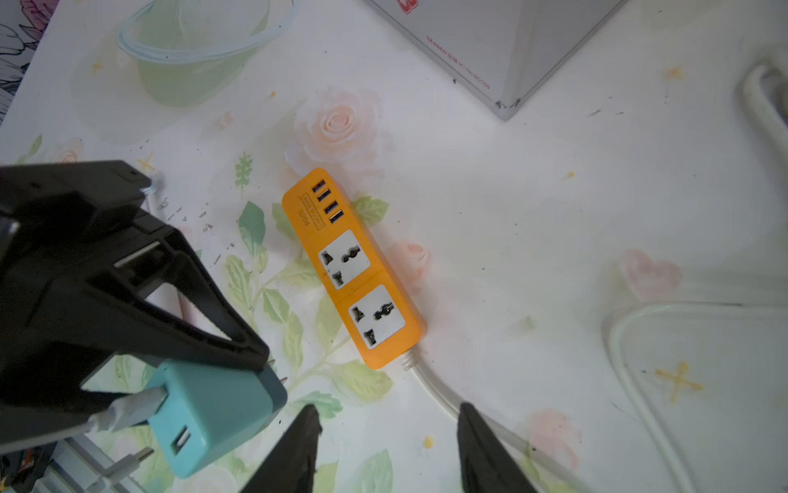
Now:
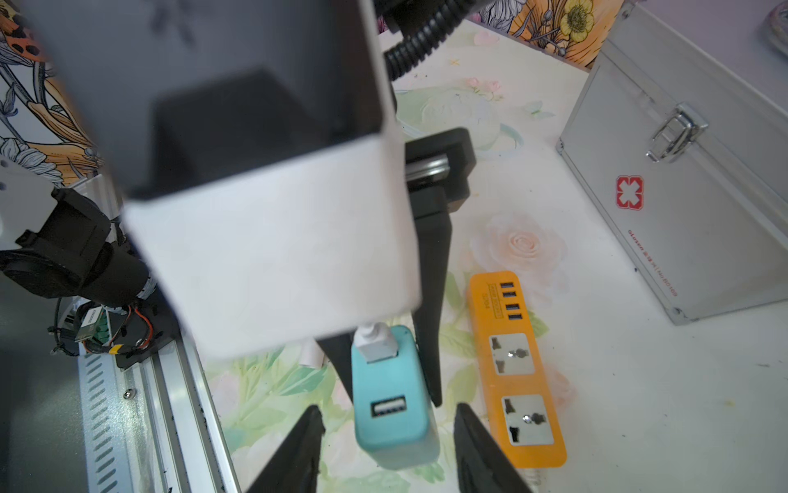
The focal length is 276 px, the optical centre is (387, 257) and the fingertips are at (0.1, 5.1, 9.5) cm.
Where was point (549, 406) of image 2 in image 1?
[394, 290]
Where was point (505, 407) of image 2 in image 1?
[354, 317]
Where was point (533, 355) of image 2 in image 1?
[364, 247]
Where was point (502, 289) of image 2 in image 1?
[316, 193]
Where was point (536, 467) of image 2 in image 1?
[402, 353]
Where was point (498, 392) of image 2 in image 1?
[344, 306]
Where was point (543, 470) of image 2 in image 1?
[414, 348]
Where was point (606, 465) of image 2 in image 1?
[474, 305]
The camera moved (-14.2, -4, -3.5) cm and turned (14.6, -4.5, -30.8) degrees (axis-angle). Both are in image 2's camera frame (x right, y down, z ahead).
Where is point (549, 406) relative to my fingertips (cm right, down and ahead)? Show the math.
In image 1: (394, 290)
Lens distortion: small
Without the rotation = (394, 290) rotated by (-14.6, 4.5, 30.8) degrees = (377, 367)
Shift in x = 377 - 549 = -172 px
Pixels from centre = 377 - 387 = -10 px
Depth = (focal length * move right - pixels from centre * move ahead) / shift = (276 * (-14.2) - (-10) * (-3.5)) / (-172) = (-3919.2 - 35) / (-172) = -3954.2 / (-172) = 23.0 cm
Right of the camera ≈ 13.6 cm
Down from the camera ≈ 11.6 cm
From the fingertips = (right, down, depth) - fingertips = (13.6, 11.6, 23.0) - (0.1, 5.1, 9.5) = (13.5, 6.5, 13.5) cm
Between the fingers? no
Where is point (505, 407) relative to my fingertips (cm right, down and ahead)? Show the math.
In image 1: (354, 317)
Lens distortion: small
Without the rotation = (354, 317) rotated by (-14.6, 4.5, 30.8) degrees = (326, 370)
Shift in x = 326 - 505 = -179 px
Pixels from centre = 326 - 387 = -61 px
Depth = (focal length * move right - pixels from centre * move ahead) / shift = (276 * (-14.2) - (-61) * (-3.5)) / (-179) = (-3919.2 - 213.5) / (-179) = -4132.7 / (-179) = 23.1 cm
Right of the camera ≈ 9.9 cm
Down from the camera ≈ 11.7 cm
From the fingertips = (right, down, depth) - fingertips = (9.9, 11.7, 23.1) - (0.1, 5.1, 9.5) = (9.8, 6.6, 13.6) cm
Between the fingers? no
